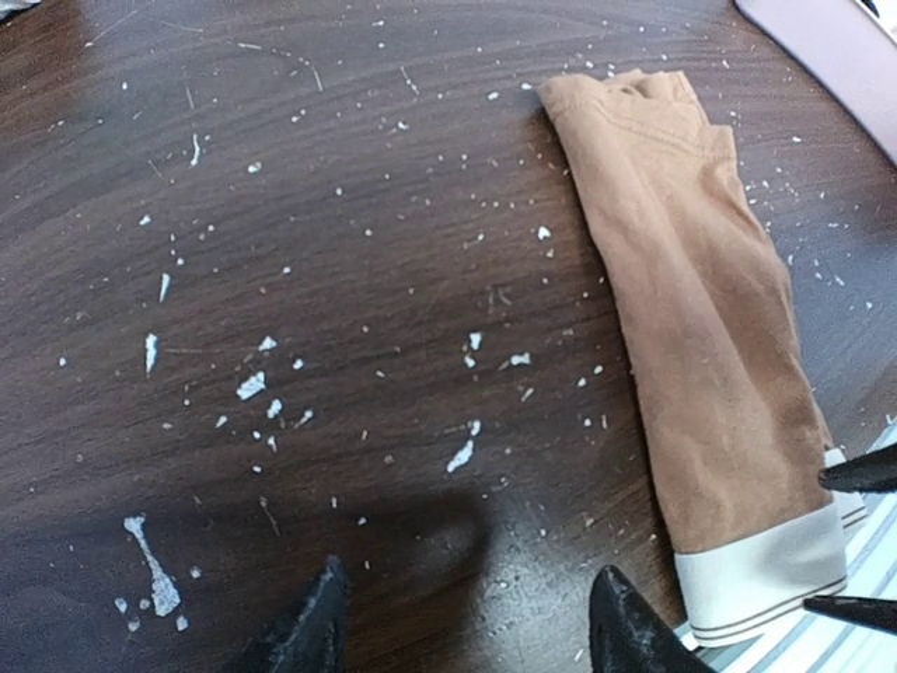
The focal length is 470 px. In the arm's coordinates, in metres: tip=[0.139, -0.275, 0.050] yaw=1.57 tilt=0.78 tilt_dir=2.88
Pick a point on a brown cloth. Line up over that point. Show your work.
Brown cloth: pixel (736, 431)
Spot straight below the gripper: (435, 565)
Offset right in the picture ≈ 0.097 m
Offset up in the picture ≈ 0.037 m
Picture right, in the arm's axes = (cos(yaw), sin(yaw)) = (cos(1.57), sin(1.57)) = (0.001, 1.000)
Picture up, in the arm's axes = (-sin(yaw), cos(yaw)) = (-1.000, 0.001)
Move = offset right × picture right + offset up × picture up = 0.097 × (0.001, 1.000) + 0.037 × (-1.000, 0.001) = (-0.037, 0.097) m
Target = tip + move = (0.139, -0.275) + (-0.037, 0.097) = (0.102, -0.178) m
Distance to move = √((-0.037)² + 0.097²) = 0.104 m
Lined up before moving (within 0.02 m)? 0.104 ≥ 0.02, so no
